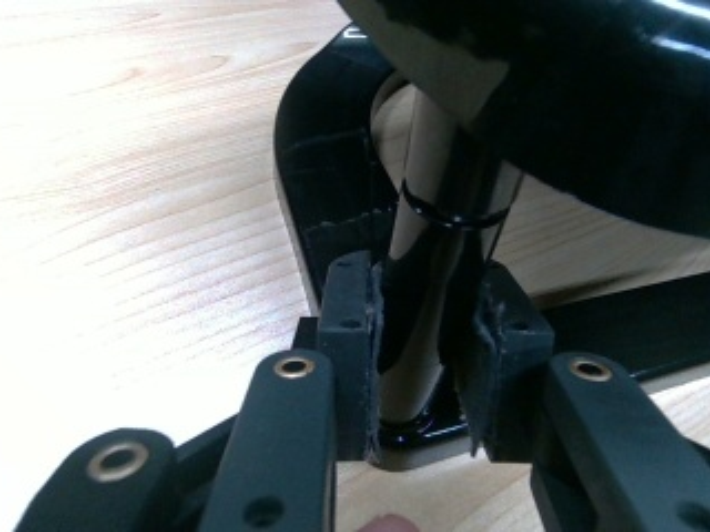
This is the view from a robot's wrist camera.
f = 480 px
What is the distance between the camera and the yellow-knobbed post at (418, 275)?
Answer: I'd estimate 8.1 cm.
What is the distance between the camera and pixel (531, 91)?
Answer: I'd estimate 4.6 cm.
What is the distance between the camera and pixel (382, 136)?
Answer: I'd estimate 20.4 cm.
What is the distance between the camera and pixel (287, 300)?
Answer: I'd estimate 14.8 cm.
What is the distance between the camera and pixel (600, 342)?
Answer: I'd estimate 12.1 cm.
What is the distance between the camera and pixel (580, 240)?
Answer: I'd estimate 17.6 cm.
